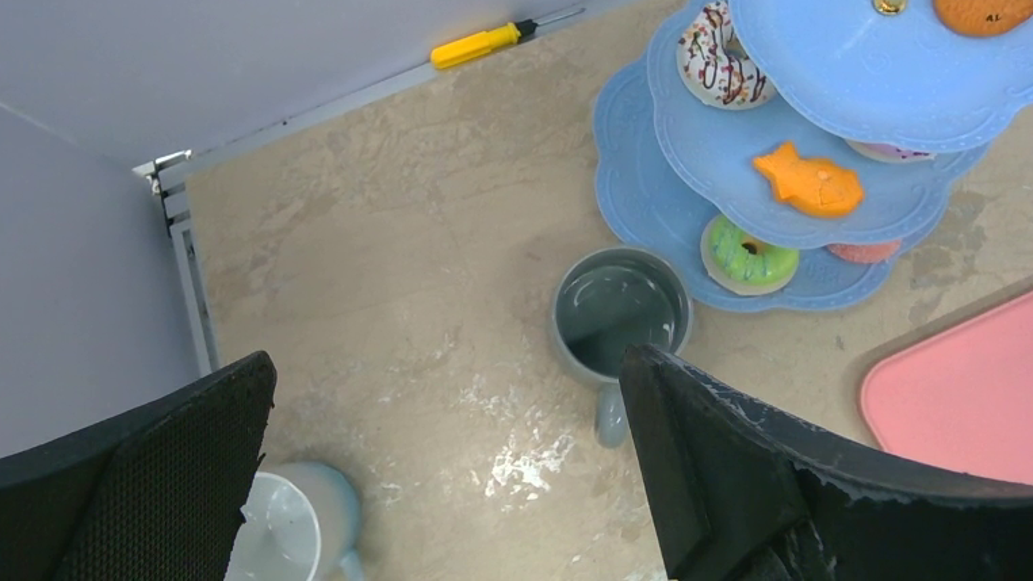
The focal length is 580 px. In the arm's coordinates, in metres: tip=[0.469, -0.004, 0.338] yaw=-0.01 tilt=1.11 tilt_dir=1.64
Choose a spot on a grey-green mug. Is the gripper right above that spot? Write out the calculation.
Grey-green mug: pixel (618, 316)
Going straight down, the gripper lands at: (539, 402)
Gap right in the image ~ 0.062 m
Gap up in the image ~ 0.064 m
Image right, in the arm's axes = (cos(yaw), sin(yaw)) = (cos(-0.01), sin(-0.01)) = (1.000, -0.010)
Image up, in the arm's axes = (-sin(yaw), cos(yaw)) = (0.010, 1.000)
Move = gap right * image right + gap up * image up = 0.062 * (1.000, -0.010) + 0.064 * (0.010, 1.000) = (0.063, 0.063) m
New position = tip + move = (0.469, -0.004) + (0.063, 0.063) = (0.532, 0.059) m
Length of the move = sqrt(0.063**2 + 0.063**2) = 0.089 m
Lined up (within 0.02 m)? 0.089 >= 0.02, so no
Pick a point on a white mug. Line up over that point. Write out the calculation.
White mug: pixel (289, 527)
Going straight down, the gripper lands at: (539, 402)
Gap right in the image ~ -0.199 m
Gap up in the image ~ -0.095 m
Image right, in the arm's axes = (cos(yaw), sin(yaw)) = (cos(-0.01), sin(-0.01)) = (1.000, -0.010)
Image up, in the arm's axes = (-sin(yaw), cos(yaw)) = (0.010, 1.000)
Move = gap right * image right + gap up * image up = -0.199 * (1.000, -0.010) + (-0.095) * (0.010, 1.000) = (-0.200, -0.093) m
New position = tip + move = (0.469, -0.004) + (-0.200, -0.093) = (0.269, -0.097) m
Length of the move = sqrt((-0.200)**2 + (-0.093)**2) = 0.221 m
Lined up already (within 0.02 m)? 0.221 >= 0.02, so no
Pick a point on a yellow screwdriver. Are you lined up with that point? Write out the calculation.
Yellow screwdriver: pixel (486, 45)
Going straight down, the gripper lands at: (539, 402)
Gap right in the image ~ -0.039 m
Gap up in the image ~ 0.316 m
Image right, in the arm's axes = (cos(yaw), sin(yaw)) = (cos(-0.01), sin(-0.01)) = (1.000, -0.010)
Image up, in the arm's axes = (-sin(yaw), cos(yaw)) = (0.010, 1.000)
Move = gap right * image right + gap up * image up = -0.039 * (1.000, -0.010) + 0.316 * (0.010, 1.000) = (-0.036, 0.316) m
New position = tip + move = (0.469, -0.004) + (-0.036, 0.316) = (0.433, 0.312) m
Length of the move = sqrt((-0.036)**2 + 0.316**2) = 0.318 m
Lined up (within 0.02 m)? 0.318 >= 0.02, so no
